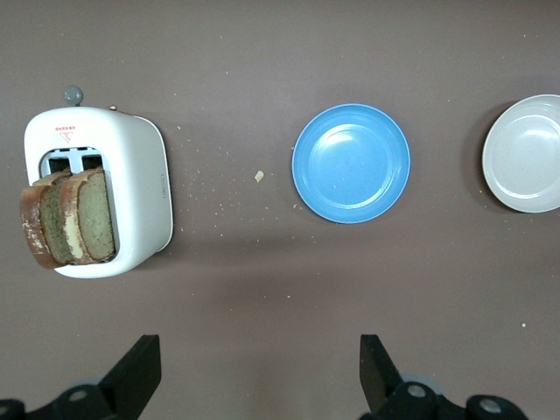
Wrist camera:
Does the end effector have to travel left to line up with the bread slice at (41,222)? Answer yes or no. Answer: yes
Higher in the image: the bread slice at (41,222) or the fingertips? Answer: In the image, the bread slice at (41,222) appears higher than the fingertips.
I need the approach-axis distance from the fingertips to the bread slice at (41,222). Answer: Estimated 203 mm.
